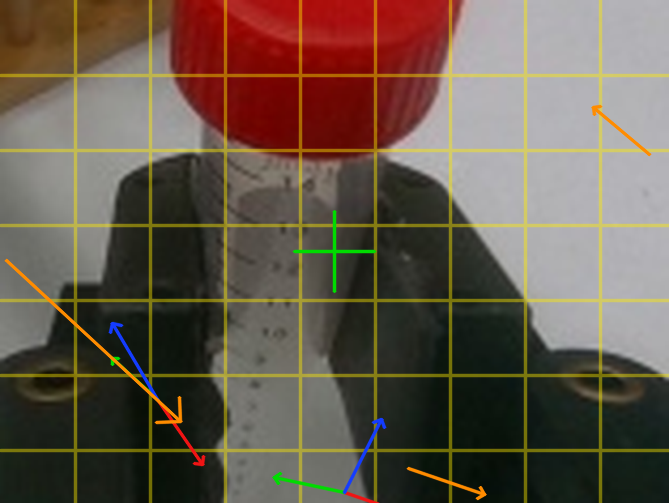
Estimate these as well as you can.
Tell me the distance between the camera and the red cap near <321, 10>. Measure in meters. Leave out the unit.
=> 0.052
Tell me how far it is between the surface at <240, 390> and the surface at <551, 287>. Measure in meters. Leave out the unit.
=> 0.181
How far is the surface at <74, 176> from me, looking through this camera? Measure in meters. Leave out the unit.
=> 0.259
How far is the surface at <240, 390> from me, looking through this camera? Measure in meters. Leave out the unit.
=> 0.094
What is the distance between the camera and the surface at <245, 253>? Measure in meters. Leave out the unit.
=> 0.078
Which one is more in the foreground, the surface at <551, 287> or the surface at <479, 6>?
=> surface at <551, 287>
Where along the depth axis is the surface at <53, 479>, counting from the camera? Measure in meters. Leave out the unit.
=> 0.059
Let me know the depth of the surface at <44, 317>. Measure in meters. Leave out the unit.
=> 0.232
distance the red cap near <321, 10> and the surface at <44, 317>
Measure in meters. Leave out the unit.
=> 0.197
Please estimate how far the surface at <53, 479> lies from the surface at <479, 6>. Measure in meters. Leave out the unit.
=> 0.291
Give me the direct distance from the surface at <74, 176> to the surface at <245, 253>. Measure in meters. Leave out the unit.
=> 0.194
